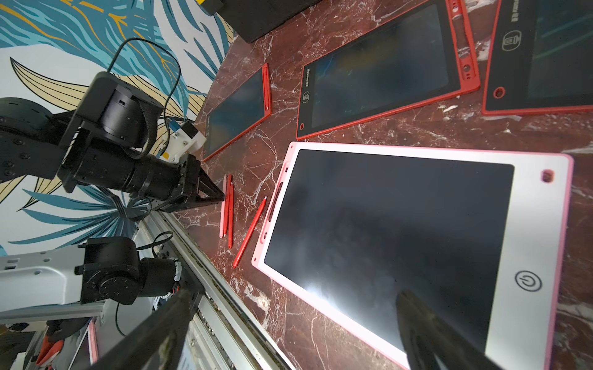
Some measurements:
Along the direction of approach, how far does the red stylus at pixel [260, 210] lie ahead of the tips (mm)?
about 218 mm
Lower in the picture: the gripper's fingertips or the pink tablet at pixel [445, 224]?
the gripper's fingertips
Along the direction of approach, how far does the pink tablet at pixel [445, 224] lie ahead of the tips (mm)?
about 90 mm
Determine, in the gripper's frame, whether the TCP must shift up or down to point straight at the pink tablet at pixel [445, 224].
down
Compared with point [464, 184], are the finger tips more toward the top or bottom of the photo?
bottom
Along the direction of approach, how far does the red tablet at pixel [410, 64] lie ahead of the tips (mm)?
about 227 mm
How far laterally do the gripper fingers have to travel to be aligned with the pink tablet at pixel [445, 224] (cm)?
right 13.8 cm
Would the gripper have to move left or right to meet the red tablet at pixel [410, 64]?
right
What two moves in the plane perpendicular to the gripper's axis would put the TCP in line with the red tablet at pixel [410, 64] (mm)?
right 144 mm; up 94 mm
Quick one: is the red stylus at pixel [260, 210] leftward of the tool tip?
yes
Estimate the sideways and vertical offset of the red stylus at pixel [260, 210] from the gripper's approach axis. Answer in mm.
left 52 mm; down 99 mm
